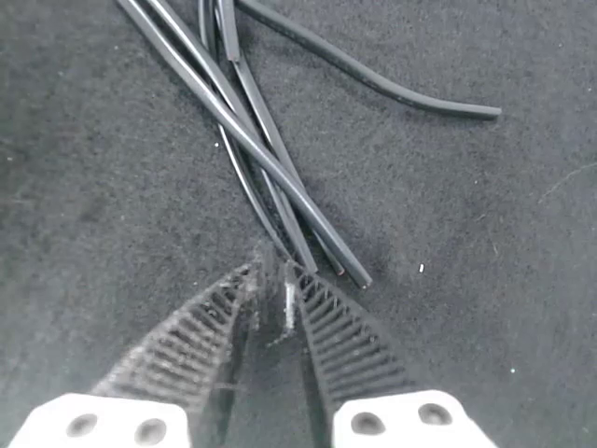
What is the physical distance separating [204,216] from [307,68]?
57 millimetres

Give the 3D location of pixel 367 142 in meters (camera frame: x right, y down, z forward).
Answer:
(0.025, -0.025, 0.140)

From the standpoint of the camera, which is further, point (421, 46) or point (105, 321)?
point (421, 46)

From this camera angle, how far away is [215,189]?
0.129 meters

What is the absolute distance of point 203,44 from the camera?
0.127m

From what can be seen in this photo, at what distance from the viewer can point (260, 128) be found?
5.20 inches

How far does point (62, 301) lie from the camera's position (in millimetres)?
119

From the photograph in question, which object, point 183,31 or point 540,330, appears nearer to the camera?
point 183,31

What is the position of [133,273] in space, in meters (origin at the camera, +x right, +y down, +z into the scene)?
(-0.046, 0.016, 0.124)

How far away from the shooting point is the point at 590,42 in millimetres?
161

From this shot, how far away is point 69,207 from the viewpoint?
0.396ft

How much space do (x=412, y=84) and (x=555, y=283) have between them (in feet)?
0.291

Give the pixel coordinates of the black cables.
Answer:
[261,159]

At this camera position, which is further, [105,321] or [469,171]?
[469,171]

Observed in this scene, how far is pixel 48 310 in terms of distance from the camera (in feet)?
0.389

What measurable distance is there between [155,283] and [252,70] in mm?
72

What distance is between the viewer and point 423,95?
0.144 meters

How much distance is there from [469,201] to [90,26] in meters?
0.132
